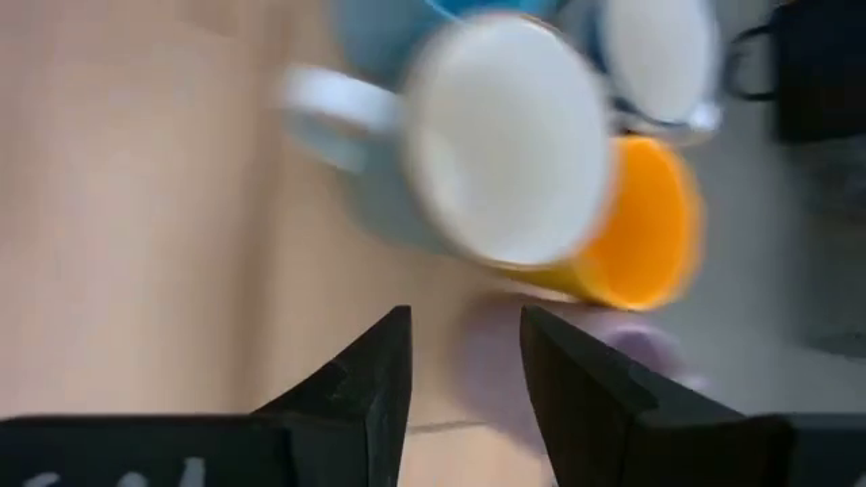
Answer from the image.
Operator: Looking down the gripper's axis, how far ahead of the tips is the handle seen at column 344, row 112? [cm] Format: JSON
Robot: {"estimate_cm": 6.5}
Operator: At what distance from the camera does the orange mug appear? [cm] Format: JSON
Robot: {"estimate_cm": 24.3}
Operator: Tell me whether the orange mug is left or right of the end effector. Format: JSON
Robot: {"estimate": "right"}
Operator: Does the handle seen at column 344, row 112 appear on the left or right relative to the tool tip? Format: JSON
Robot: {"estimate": "left"}
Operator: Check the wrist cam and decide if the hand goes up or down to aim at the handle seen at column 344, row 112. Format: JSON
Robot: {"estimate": "up"}
